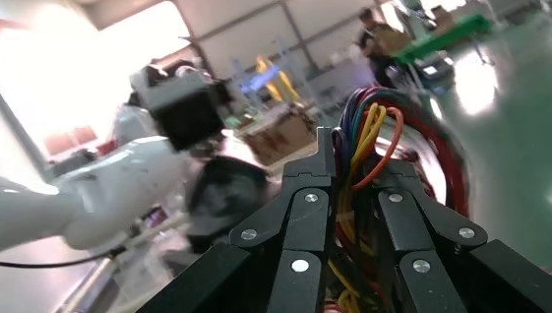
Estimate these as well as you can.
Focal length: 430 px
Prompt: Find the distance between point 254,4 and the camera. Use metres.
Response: 5.76 metres or so.

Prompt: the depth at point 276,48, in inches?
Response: That's 228 inches.

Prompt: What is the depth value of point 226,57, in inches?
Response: Estimated at 231 inches.

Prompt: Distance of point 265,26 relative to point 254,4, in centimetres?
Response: Roughly 32 centimetres.

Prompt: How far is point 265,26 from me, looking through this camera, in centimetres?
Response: Around 578 centimetres.

